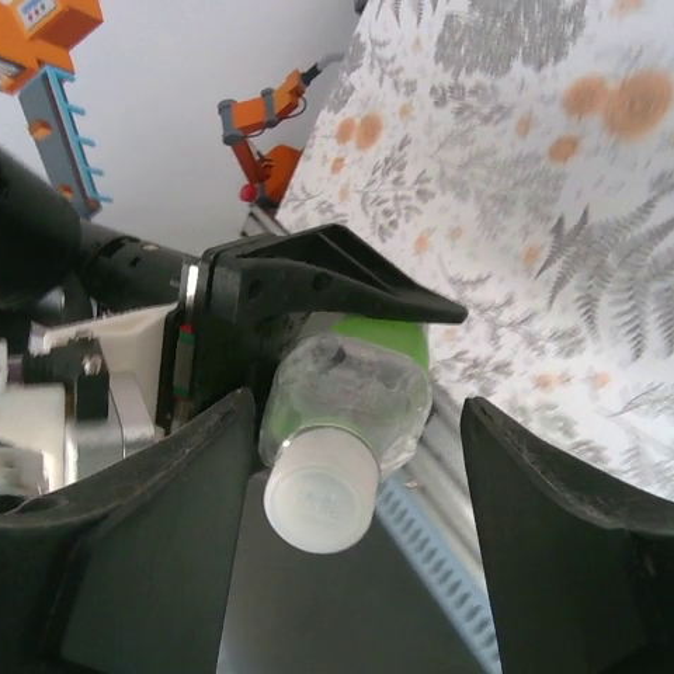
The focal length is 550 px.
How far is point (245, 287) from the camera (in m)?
0.20
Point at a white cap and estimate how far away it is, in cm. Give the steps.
Location: (322, 487)
Edges: (301, 550), (345, 431)
Apparent span = √((345 - 301)² + (550 - 431)²) = 127 px
Actual span ≈ 3.1 cm
Depth = focal length × actual span / apparent span = 550 × 3.1 / 127 = 13.4 cm
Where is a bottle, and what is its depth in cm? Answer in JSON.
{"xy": [350, 400], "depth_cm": 15.0}
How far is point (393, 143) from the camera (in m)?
0.55
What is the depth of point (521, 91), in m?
0.44
